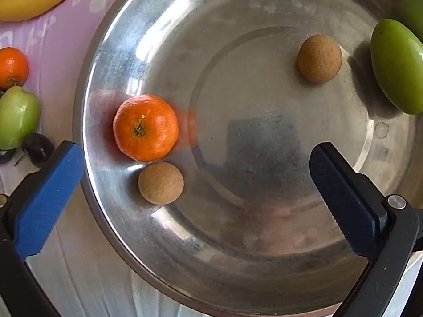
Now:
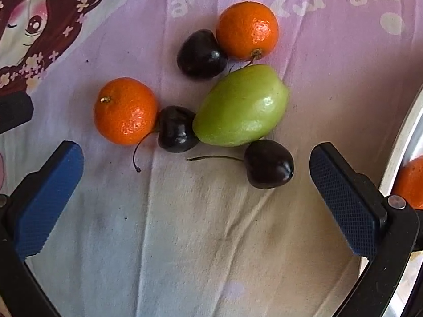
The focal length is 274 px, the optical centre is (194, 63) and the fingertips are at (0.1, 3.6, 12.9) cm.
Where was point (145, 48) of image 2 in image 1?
out of view
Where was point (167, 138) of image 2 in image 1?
out of view
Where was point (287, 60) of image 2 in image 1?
[38, 73]
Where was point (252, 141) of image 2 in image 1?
[21, 139]
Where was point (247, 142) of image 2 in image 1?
[19, 141]
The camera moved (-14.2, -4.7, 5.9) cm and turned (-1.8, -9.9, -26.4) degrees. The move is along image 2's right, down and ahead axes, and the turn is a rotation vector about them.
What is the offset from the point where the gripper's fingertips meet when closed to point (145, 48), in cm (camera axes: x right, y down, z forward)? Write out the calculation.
Same point in image 1: out of view, so can't triangulate
Depth by eye ≈ 18.9 cm
Right of the camera = (x - centre x) * depth / focal length = (145 - 194) * 18.9 / 274 = -3.4 cm
Down from the camera = (y - centre y) * depth / focal length = (48 - 63) * 18.9 / 274 = -1.0 cm
From the fingertips = (right, down, depth) - fingertips = (-3.4, -1.0, 18.9) - (0.1, 3.6, 12.9) = (-3.5, -4.6, 6.0) cm
Between the fingers? no
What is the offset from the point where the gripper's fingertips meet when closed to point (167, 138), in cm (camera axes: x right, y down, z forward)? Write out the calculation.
Same point in image 1: out of view, so can't triangulate
Depth by eye ≈ 14.9 cm
Right of the camera = (x - centre x) * depth / focal length = (167 - 194) * 14.9 / 274 = -1.5 cm
Down from the camera = (y - centre y) * depth / focal length = (138 - 63) * 14.9 / 274 = 4.1 cm
From the fingertips = (right, down, depth) - fingertips = (-1.5, 4.1, 14.9) - (0.1, 3.6, 12.9) = (-1.6, 0.5, 2.0) cm
Between the fingers? no
